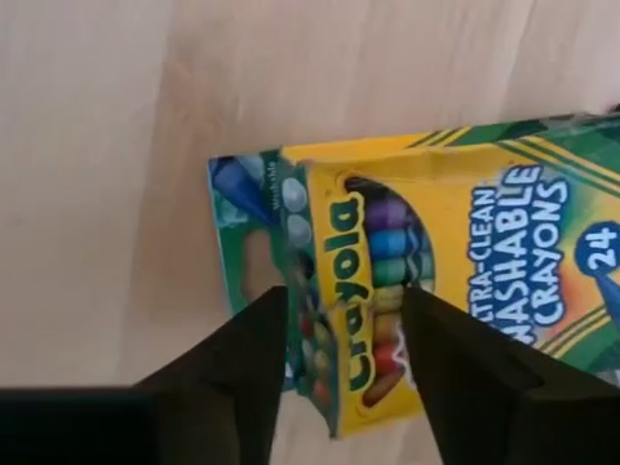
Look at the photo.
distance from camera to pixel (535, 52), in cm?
12.0 cm
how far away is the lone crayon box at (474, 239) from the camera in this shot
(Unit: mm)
100 mm
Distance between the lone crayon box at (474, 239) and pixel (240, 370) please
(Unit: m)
0.065 m
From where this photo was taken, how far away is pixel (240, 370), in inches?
2.5 in
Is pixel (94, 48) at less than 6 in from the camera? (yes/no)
yes
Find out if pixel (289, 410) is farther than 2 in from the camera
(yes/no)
yes
